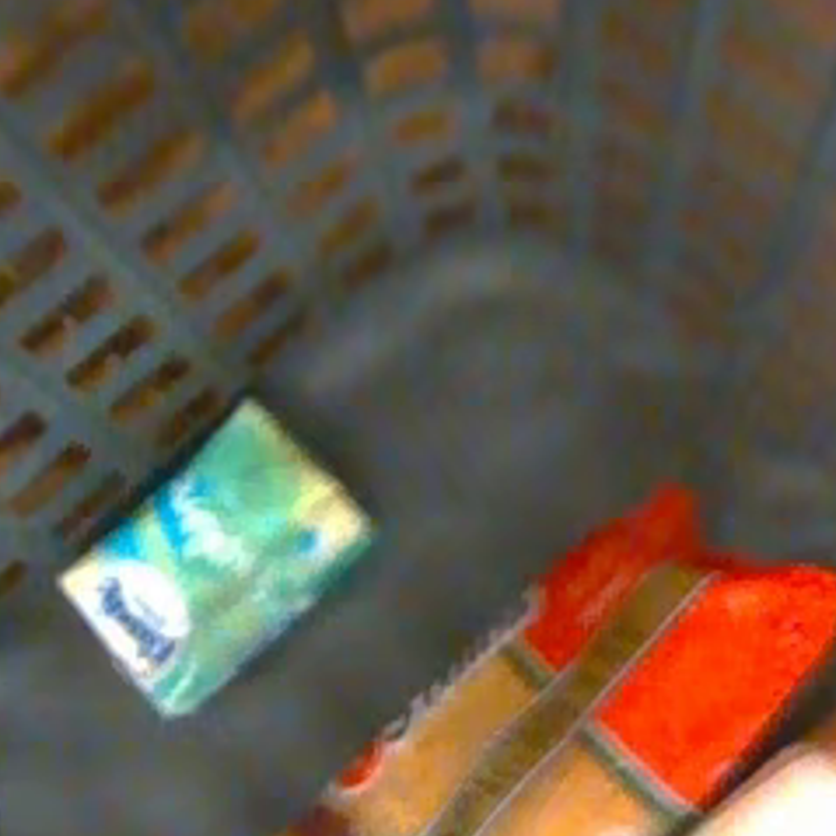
Prompt: The gripper is over the red-orange pack @ [673, 680] and must go to the small teal packet @ [218, 557]. Which way across the image should it move, right or left?
Response: left

Prompt: Suppose a coordinate system puts the small teal packet @ [218, 557] at a higher x than the red-orange pack @ [673, 680]. Toward which image side, left or right, does x increase?
Response: left

